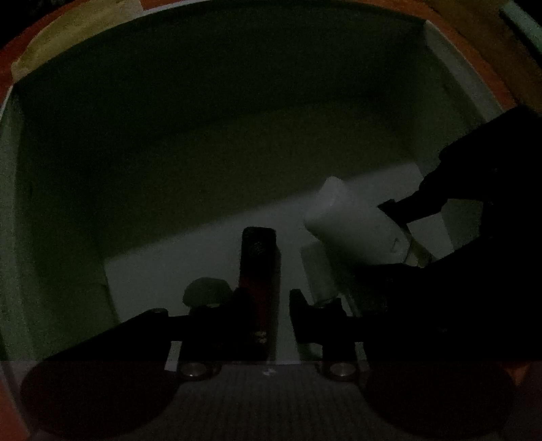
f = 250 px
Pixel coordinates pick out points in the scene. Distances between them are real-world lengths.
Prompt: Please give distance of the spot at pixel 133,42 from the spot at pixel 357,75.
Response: 194 millimeters

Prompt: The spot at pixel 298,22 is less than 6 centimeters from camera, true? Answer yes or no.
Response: no

